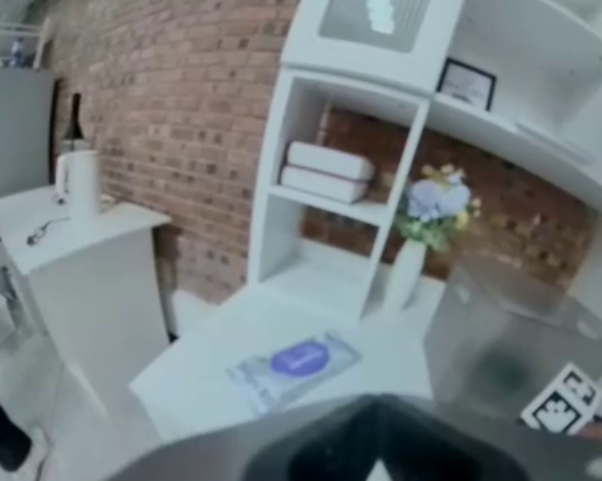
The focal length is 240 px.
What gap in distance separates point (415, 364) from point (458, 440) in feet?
1.53

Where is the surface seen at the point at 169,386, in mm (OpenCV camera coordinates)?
(-216, 211, 327)

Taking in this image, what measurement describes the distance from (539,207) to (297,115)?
77.4 centimetres

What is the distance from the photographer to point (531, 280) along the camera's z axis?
38.8 cm

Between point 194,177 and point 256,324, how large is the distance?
29.80 inches

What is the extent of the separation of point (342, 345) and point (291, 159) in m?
0.41

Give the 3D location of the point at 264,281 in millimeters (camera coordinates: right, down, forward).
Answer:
(-96, 105, 632)

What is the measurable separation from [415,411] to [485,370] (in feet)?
1.05

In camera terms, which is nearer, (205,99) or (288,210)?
(288,210)

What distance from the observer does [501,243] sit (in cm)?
60.7

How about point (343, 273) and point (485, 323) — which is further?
point (343, 273)

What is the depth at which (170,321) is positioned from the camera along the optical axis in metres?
1.32

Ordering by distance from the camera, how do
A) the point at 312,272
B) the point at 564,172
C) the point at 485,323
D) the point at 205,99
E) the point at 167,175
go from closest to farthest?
the point at 485,323 → the point at 564,172 → the point at 312,272 → the point at 205,99 → the point at 167,175

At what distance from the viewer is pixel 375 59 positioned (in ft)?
1.24

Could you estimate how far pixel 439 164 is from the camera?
0.64 meters

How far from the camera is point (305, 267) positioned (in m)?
0.74

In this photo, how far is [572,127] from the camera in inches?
13.64

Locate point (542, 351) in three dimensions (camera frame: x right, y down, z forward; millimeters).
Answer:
(344, 158, 207)

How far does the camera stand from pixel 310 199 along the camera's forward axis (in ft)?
1.70

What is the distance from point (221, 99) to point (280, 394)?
0.97m

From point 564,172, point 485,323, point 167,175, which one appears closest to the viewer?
point 485,323

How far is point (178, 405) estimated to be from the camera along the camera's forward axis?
301mm

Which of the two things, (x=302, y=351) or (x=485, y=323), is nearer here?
(x=485, y=323)
